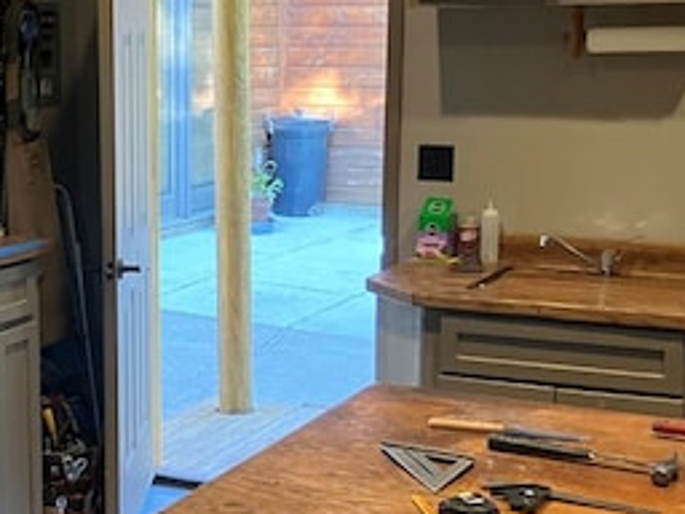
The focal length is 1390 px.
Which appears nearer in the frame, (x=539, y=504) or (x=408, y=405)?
(x=539, y=504)

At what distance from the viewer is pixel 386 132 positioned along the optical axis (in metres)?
4.34

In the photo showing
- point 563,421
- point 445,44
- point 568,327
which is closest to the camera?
point 563,421

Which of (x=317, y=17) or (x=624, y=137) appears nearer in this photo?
(x=624, y=137)

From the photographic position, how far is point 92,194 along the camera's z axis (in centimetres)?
476

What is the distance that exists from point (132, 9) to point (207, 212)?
6.54m

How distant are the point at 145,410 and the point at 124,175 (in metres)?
0.83

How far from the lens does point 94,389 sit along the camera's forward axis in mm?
4362

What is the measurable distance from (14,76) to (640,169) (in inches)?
74.4

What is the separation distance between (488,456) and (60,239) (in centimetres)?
241

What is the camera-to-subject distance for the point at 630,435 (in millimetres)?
2541

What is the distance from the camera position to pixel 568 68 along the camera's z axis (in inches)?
160

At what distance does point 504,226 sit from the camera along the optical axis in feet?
13.7

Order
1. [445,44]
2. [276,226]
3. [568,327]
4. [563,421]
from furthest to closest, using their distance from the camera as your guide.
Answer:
[276,226]
[445,44]
[568,327]
[563,421]

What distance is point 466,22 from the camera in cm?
416

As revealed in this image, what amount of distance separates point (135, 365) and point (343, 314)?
3.62 m

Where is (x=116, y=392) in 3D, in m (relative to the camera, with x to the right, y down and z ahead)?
(-0.66, 0.40, 4.03)

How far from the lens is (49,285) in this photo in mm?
4324

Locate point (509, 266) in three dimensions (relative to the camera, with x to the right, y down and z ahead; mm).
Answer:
(472, 28, 4070)

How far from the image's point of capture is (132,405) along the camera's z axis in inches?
165

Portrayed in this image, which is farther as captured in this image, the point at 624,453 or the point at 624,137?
the point at 624,137

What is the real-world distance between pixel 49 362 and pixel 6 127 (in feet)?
2.54

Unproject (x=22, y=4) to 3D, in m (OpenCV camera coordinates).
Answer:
(-0.99, -0.79, 4.25)
